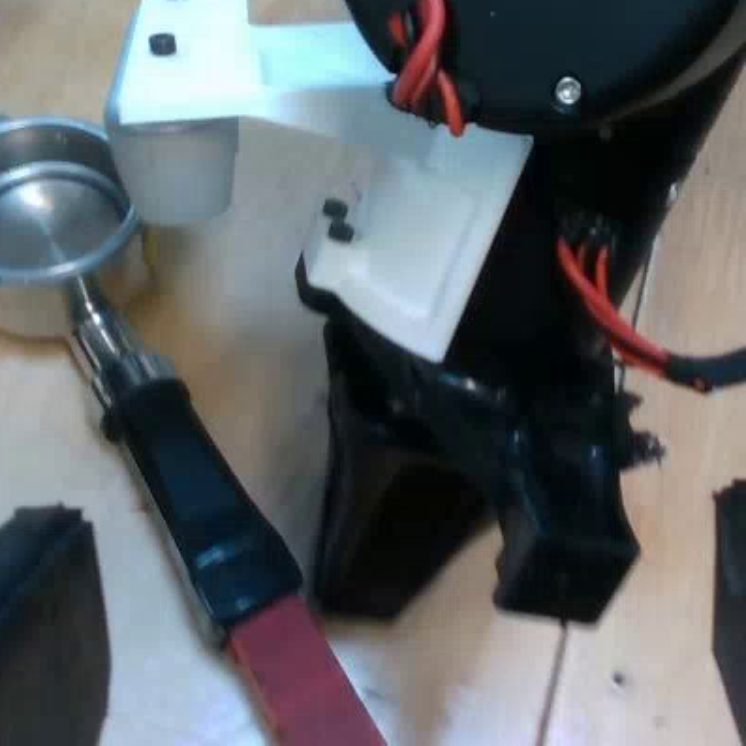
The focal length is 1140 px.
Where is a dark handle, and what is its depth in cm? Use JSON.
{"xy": [239, 562], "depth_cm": 28.4}
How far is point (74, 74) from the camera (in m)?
0.39
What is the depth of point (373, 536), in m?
0.26
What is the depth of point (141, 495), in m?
0.32
